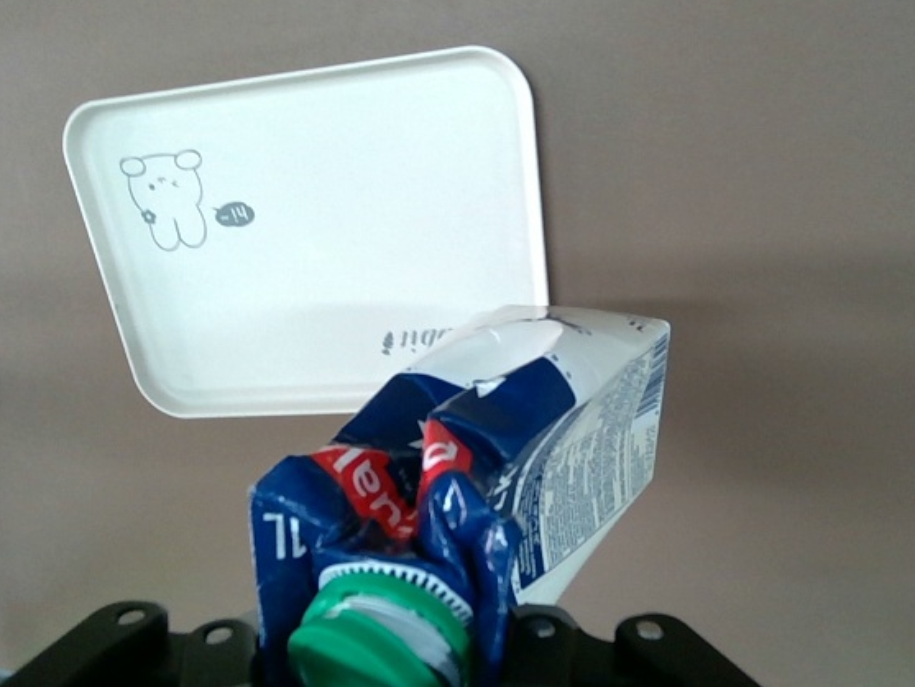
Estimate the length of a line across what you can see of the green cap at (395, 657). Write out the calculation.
True size ≈ 2.9 cm
Opposite edges: (289, 657), (467, 657)
Size in pixels = 467 − 289 = 178 px
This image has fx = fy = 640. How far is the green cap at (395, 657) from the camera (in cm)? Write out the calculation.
Distance = focal length × true size ÷ size in pixels = 640 × 2.9 ÷ 178 = 10.4 cm
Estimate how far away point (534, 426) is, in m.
0.149
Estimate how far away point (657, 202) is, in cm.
37.6
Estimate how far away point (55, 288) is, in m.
0.465
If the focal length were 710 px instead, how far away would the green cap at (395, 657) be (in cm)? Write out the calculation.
Distance = focal length × true size ÷ size in pixels = 710 × 2.9 ÷ 178 = 11.6 cm
